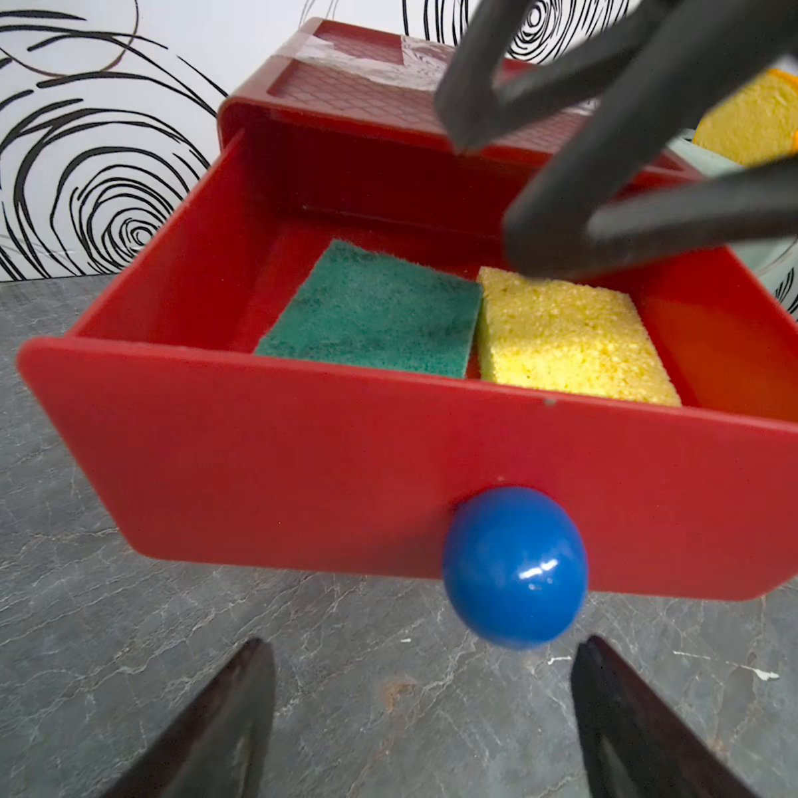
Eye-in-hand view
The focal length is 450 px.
If a scanner swept across the photo starting from its right edge, which would it reach first, the bright green sponge at <379, 311> or the blue knob?
the blue knob
If the bright green sponge at <379, 311> were knocked directly away from the blue knob, would it slide toward the left or right edge of the picture?
left
Using the usual image convention with the origin at the top-left corner, which has a smaller row index: the yellow sponge at <565, 339> or the blue knob?
the yellow sponge
If the camera were level and pointing due south, would the yellow sponge at <565, 339> be toward the west or east?
west
If each half of the frame held a separate inventory, which half's inventory, right or left, would contain the yellow sponge at <565, 339>?
right
If a horizontal line swept up the image from its bottom edge, which would it touch first, the yellow sponge at <565, 339> or the blue knob?
the blue knob
